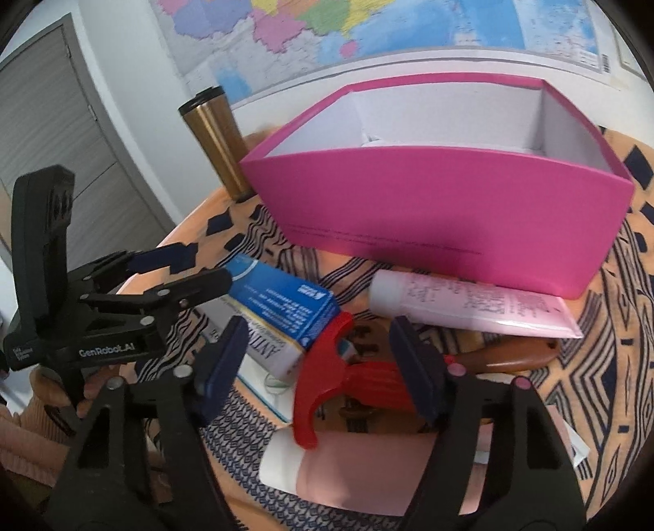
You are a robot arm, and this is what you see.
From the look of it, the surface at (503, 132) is 22.9 centimetres from the camera.
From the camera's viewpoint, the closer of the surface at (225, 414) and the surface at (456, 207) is the surface at (456, 207).
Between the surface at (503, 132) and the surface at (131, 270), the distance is 44.0 centimetres.
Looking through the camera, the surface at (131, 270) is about 17.5 centimetres away.
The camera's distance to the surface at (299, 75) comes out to 37.2 centimetres.
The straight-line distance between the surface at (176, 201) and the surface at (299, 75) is 122.4 centimetres.
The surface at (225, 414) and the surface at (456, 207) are 21.1 centimetres apart.
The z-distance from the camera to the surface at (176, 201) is 130.1 centimetres.
